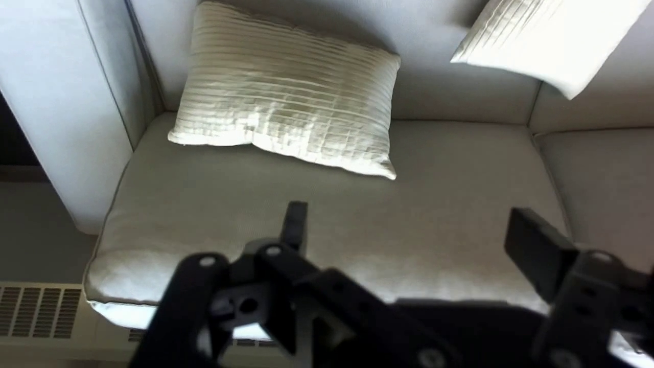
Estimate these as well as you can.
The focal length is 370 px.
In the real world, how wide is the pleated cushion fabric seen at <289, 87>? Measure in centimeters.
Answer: 24.1
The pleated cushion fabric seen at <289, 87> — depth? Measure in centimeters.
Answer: 64.7
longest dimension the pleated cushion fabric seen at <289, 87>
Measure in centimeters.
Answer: 37.8
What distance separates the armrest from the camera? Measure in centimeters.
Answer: 70.9
